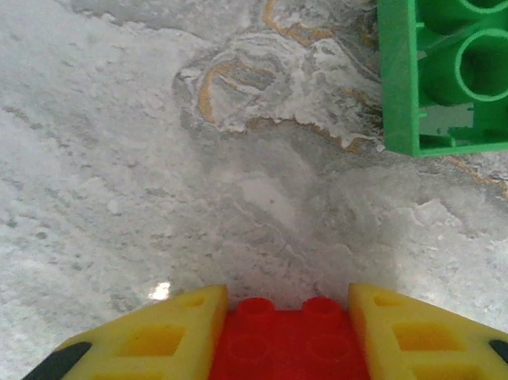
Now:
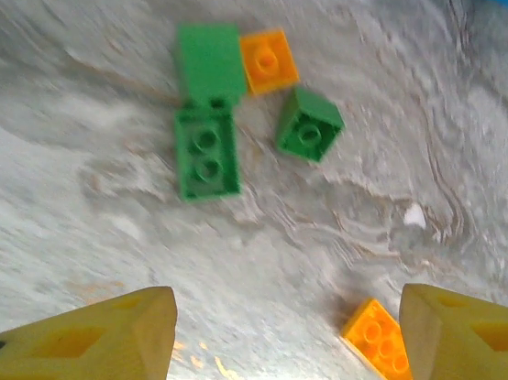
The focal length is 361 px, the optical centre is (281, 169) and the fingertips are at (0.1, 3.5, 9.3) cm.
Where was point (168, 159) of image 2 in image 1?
[360, 51]
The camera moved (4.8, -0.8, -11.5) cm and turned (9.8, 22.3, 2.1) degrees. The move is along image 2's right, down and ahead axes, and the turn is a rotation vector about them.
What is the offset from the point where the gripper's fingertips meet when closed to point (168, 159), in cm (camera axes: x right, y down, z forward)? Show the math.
Match in image 1: (360, 51)
Lens distortion: small
With the camera's turn undone = (360, 51) rotated by (-9.8, -22.3, -2.1) degrees = (214, 117)
Disparity in x = 214 − 168 = 46 px
Pixels from centre = 214 − 281 = -67 px
Depth = (focal length × move right − pixels from centre × move ahead) ÷ disparity = (361 × 4.8 − (-67) × (-11.5)) ÷ 46 = (1732.8 − 770.5) ÷ 46 = 962.3 ÷ 46 = 20.9 cm
Right of the camera = (x − centre x) × depth ÷ focal length = (168 − 281) × 20.9 ÷ 361 = -6.5 cm
Down from the camera = (y − centre y) × depth ÷ focal length = (159 − 169) × 20.9 ÷ 361 = -0.6 cm
Offset = (right, down, depth) − fingertips = (-6.5, -0.6, 20.9) − (0.1, 3.5, 9.3) = (-6.6, -4.1, 11.6) cm
Between the fingers? no
